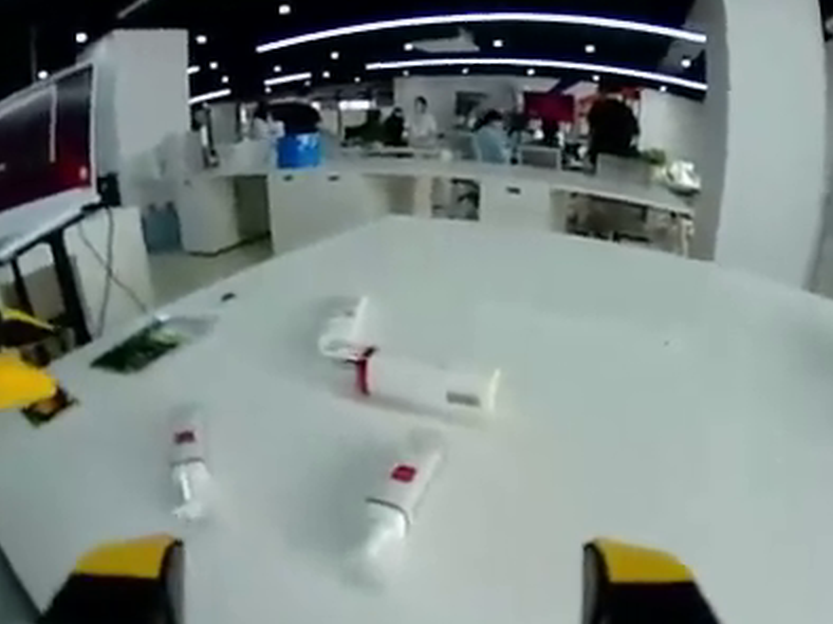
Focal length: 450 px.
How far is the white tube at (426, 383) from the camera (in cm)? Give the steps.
Real size ≈ 12.5 cm
Opposite edges: (358, 372), (495, 396)
Apparent size = √((495 - 358)² + (396 - 372)²) = 139 px
Depth = focal length × real size / apparent size = 450 × 12.5 / 139 = 40.5 cm
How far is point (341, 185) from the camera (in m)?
2.79
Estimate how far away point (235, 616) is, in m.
0.21
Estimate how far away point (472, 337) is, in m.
0.52
